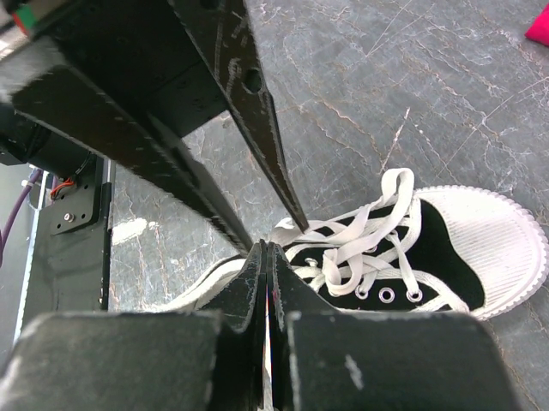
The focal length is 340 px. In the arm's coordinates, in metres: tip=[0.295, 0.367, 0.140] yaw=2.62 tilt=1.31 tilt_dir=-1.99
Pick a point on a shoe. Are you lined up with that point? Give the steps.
Shoe: at (450, 247)
Where the gripper would land if it went straight down: (329, 296)
Gap right in the image ~ 0.085 m
Gap up in the image ~ 0.017 m
Image right, in the arm's axes = (cos(yaw), sin(yaw)) = (cos(2.62), sin(2.62)) = (-0.867, 0.498)
Image up, in the arm's axes = (-sin(yaw), cos(yaw)) = (-0.498, -0.867)
Move = gap right * image right + gap up * image up = 0.085 * (-0.867, 0.498) + 0.017 * (-0.498, -0.867) = (-0.082, 0.028) m
New position = tip + move = (0.295, 0.367) + (-0.082, 0.028) = (0.213, 0.395) m
Distance to move = sqrt((-0.082)**2 + 0.028**2) = 0.087 m
Lined up (within 0.02 m)? 0.087 >= 0.02, so no
